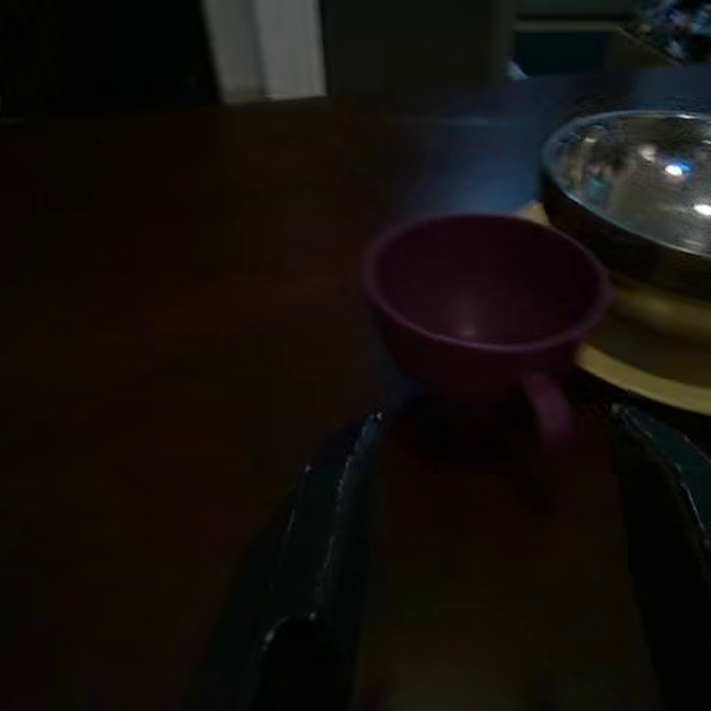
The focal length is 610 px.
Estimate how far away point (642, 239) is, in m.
0.254
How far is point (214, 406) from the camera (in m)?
0.269
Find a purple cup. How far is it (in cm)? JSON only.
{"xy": [485, 304], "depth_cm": 28.2}
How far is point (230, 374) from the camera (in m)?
0.285
